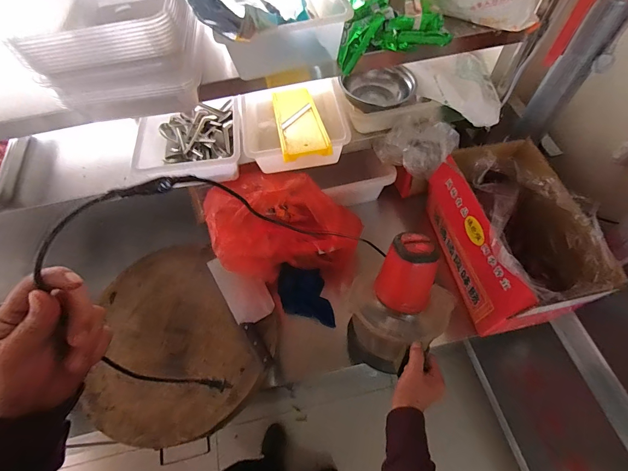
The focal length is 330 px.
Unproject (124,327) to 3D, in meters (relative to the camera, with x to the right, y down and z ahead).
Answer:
(-0.443, 0.216, 0.764)

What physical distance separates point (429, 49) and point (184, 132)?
625 millimetres

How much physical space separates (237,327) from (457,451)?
1.137 metres

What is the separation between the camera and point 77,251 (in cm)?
97.5

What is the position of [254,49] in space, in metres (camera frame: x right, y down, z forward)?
(-0.103, -0.320, 0.561)

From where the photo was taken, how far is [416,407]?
55.5cm

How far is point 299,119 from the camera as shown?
2.476ft

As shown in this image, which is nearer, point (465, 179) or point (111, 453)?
point (465, 179)

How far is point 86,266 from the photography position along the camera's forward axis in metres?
1.071

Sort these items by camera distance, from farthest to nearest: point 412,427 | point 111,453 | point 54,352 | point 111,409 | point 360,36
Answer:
point 111,453 > point 111,409 > point 360,36 > point 412,427 > point 54,352

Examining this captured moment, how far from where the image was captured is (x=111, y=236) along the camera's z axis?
111.2cm

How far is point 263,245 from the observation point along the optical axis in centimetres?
73.3

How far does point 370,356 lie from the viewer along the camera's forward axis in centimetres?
70.3

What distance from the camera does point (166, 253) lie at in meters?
0.852

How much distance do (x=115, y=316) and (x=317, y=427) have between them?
3.179ft

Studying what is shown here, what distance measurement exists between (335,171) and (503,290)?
0.584 metres

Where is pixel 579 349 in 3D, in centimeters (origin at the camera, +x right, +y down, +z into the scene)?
(64.0, 27.5, 78.7)

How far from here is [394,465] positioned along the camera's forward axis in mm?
489

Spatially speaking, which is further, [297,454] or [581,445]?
[297,454]

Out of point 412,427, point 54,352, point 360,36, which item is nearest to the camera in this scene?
point 54,352

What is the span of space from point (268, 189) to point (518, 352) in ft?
3.293

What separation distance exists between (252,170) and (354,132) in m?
0.273

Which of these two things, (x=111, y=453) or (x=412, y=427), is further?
(x=111, y=453)
